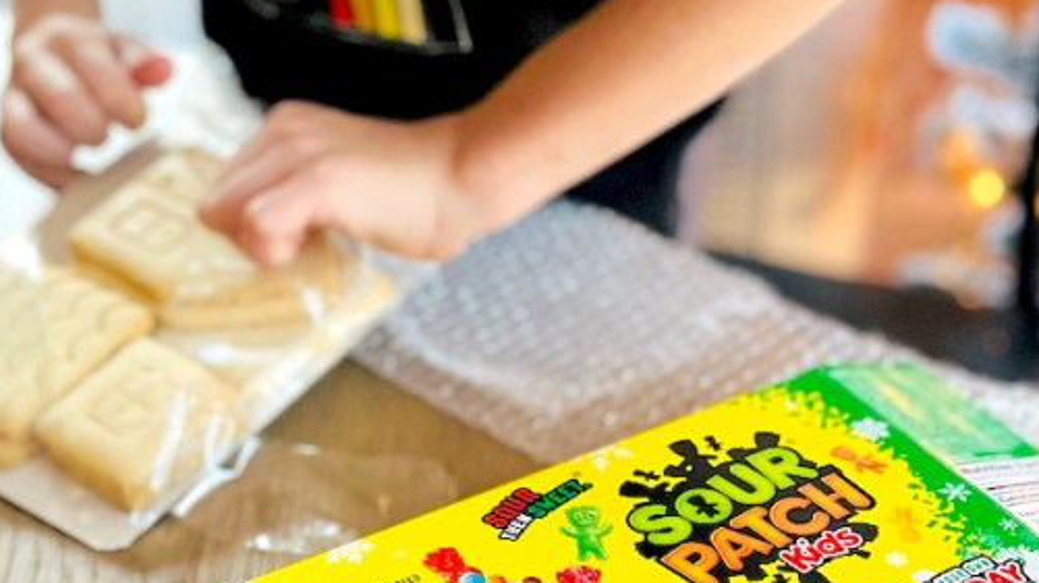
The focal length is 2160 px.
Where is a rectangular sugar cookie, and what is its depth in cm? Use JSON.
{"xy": [200, 256], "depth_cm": 69.9}
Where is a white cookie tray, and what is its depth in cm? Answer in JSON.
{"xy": [222, 351], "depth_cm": 68.6}
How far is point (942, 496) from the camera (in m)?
0.573
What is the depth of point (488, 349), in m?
0.714
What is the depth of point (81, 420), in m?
0.644
